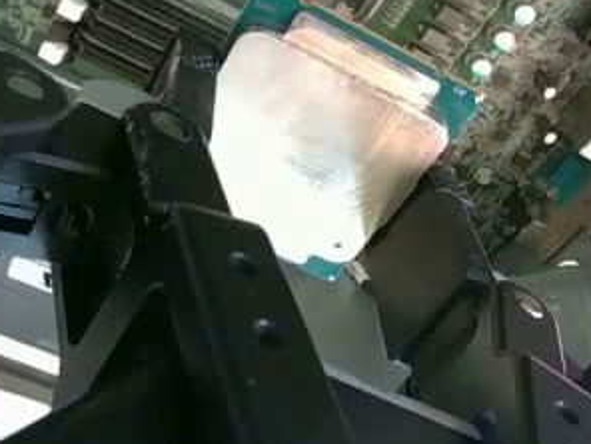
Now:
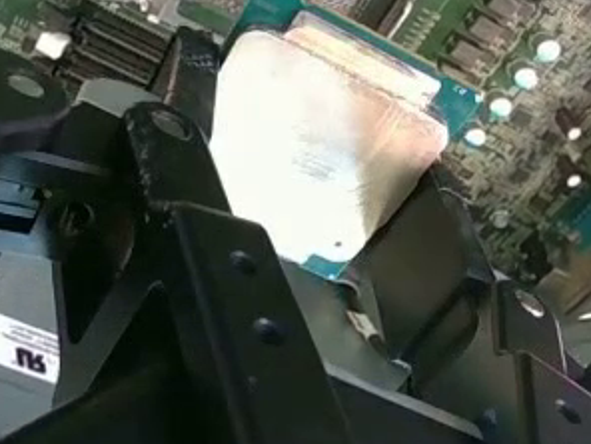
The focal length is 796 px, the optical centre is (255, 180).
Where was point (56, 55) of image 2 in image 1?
[76, 18]
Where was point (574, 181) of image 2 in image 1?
[550, 138]
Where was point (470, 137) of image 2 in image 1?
hidden
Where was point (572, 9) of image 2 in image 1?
out of view
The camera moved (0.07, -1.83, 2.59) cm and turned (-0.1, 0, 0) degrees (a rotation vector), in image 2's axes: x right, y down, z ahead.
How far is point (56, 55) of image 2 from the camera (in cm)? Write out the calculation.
In image 1: (76, 18)
Lens distortion: small
With the camera's turn undone = (76, 18) rotated by (0.1, 0, 0) degrees = (76, 17)
Parallax in y = 17 - 55 = -38 px
Pixels from centre = 17 - 180 = -163 px
Depth = (focal length * move down - pixels from centre * move ahead) / parallax = (796 * (-1.83) - (-163) * 2.59) / (-38) = (-1456.68 - (-422.17)) / (-38) = -1034.51 / (-38) = 27.2 cm
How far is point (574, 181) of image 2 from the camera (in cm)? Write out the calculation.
In image 1: (550, 138)
Lens distortion: small
With the camera's turn undone = (550, 138) rotated by (0.1, 0, 0) degrees = (550, 137)
Parallax in y = 137 - 181 = -44 px
Pixels from centre = 137 - 180 = -43 px
Depth = (focal length * move down - pixels from centre * move ahead) / parallax = (796 * (-1.83) - (-43) * 2.59) / (-44) = (-1456.68 - (-111.37)) / (-44) = -1345.31 / (-44) = 30.6 cm
